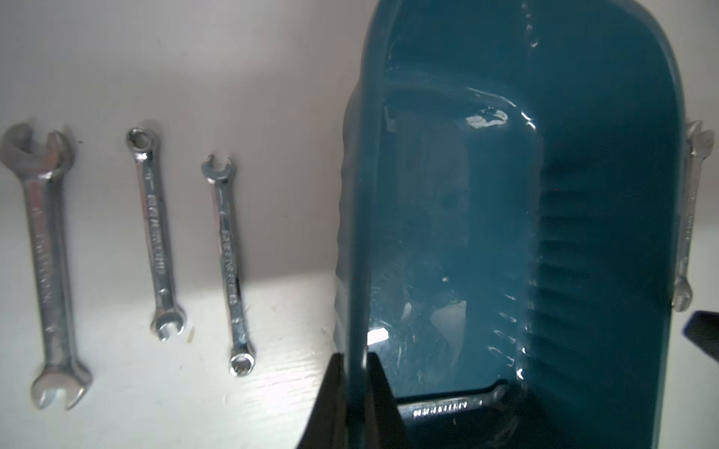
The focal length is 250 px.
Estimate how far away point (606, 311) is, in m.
0.139
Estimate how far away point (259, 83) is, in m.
0.133
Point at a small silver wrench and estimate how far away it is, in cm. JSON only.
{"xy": [218, 178], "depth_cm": 13.1}
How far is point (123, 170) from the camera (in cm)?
12.1
